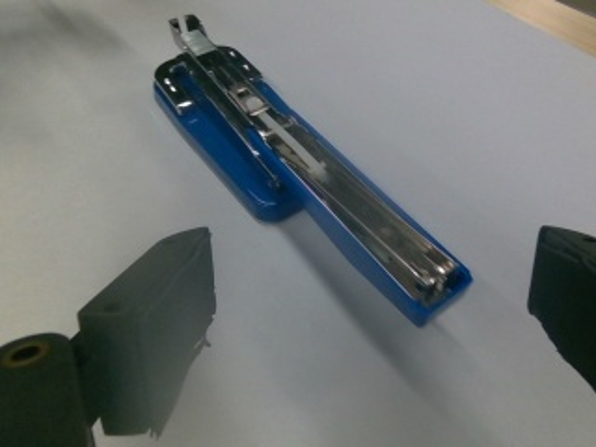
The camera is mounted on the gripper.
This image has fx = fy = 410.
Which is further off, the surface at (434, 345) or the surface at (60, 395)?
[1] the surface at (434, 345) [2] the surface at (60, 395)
1
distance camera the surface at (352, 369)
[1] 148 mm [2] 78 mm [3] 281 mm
1
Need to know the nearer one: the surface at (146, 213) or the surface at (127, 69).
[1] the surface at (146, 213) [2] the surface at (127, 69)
1
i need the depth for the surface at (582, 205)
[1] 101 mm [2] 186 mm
2
